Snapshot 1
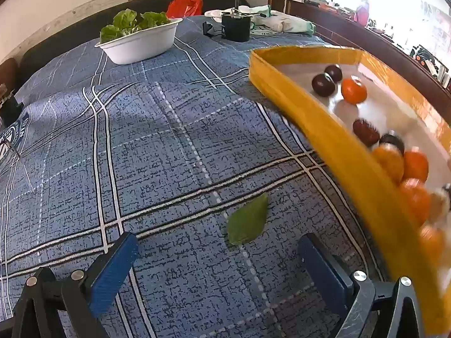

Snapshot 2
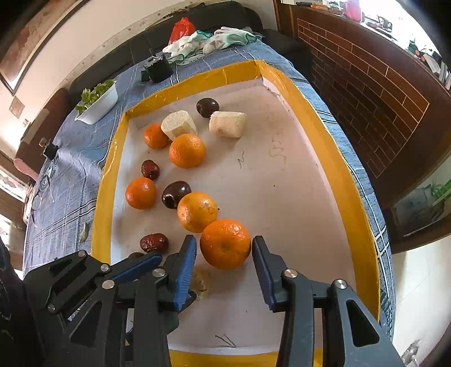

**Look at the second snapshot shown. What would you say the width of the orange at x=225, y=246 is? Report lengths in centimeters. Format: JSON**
{"answer_cm": 3.5}

